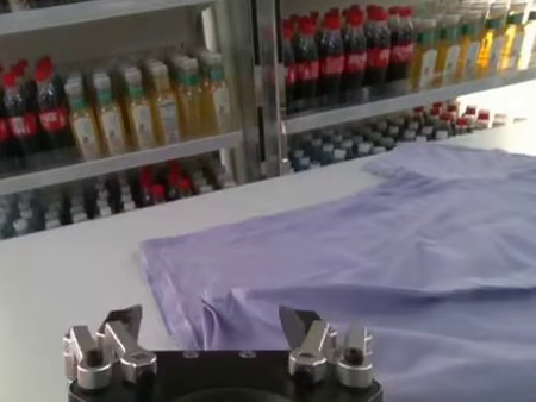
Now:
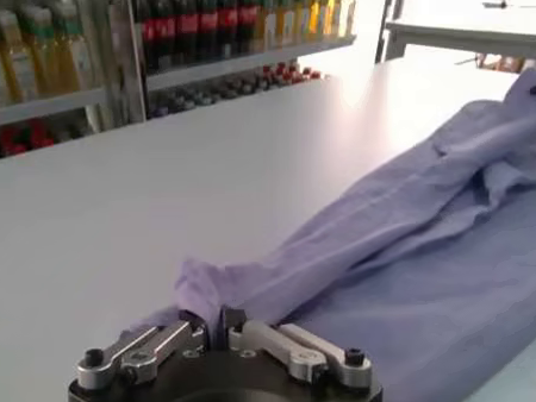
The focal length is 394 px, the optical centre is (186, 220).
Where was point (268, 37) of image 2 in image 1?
[425, 75]
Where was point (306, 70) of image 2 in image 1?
[470, 110]
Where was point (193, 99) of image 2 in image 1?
[332, 141]
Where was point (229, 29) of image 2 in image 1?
[379, 68]
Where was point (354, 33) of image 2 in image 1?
out of view
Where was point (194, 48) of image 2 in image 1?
[338, 89]
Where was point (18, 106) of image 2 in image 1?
[160, 148]
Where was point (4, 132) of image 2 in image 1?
[144, 170]
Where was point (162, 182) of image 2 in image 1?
[308, 245]
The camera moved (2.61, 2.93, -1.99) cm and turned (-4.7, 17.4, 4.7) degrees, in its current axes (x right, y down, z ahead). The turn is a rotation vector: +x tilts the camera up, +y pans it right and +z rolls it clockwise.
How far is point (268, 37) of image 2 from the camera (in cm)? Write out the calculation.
Same point in image 1: (425, 75)
Lens distortion: small
Without the rotation = (425, 75) rotated by (4.7, -17.4, -4.7) degrees = (276, 44)
Shift in x = 276 - 268 = 8 px, too small to triangulate
Depth ≈ 125.8 cm
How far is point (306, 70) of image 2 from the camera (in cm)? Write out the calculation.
Same point in image 1: (470, 110)
Lens distortion: small
Without the rotation = (470, 110) rotated by (4.7, -17.4, -4.7) degrees = (312, 77)
Shift in y = 77 - 70 = 7 px, too small to triangulate
Depth ≈ 147.7 cm
